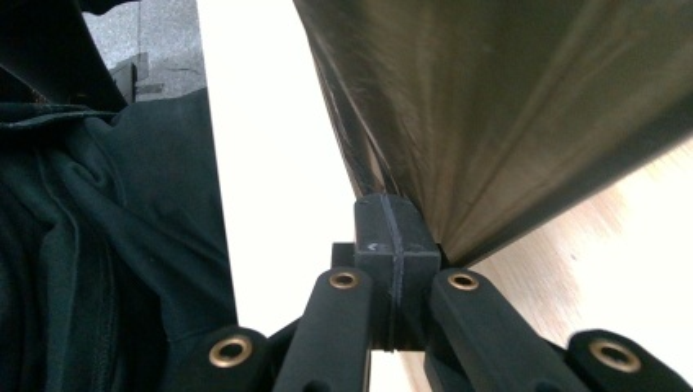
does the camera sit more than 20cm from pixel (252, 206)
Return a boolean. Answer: False
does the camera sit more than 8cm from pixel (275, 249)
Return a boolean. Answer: True
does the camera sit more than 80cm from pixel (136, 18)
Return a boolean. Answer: True
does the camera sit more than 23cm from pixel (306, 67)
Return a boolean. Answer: False
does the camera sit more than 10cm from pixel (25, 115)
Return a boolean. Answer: True
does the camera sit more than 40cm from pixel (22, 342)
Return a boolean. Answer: False
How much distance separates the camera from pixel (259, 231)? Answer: 13.7cm.
